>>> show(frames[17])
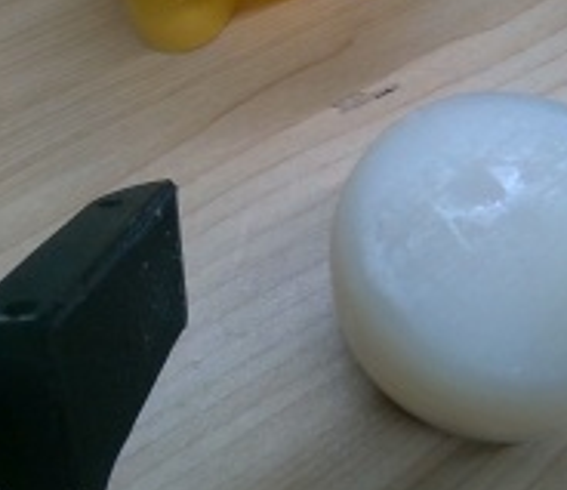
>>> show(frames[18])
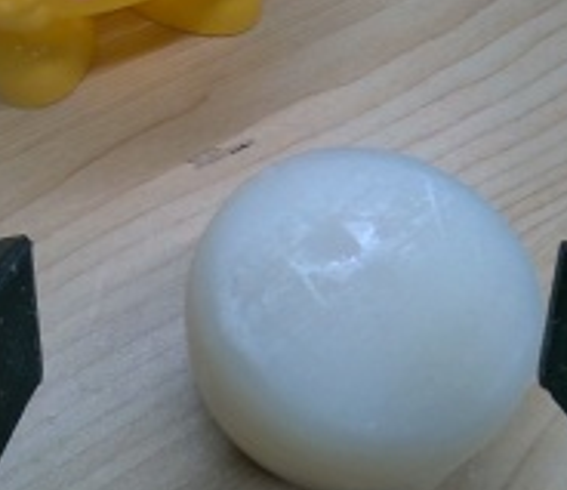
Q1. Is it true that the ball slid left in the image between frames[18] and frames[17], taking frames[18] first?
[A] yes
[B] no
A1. [B]

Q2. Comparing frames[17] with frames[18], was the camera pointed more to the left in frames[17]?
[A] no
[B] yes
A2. [B]

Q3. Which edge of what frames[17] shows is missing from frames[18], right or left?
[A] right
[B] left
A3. [B]

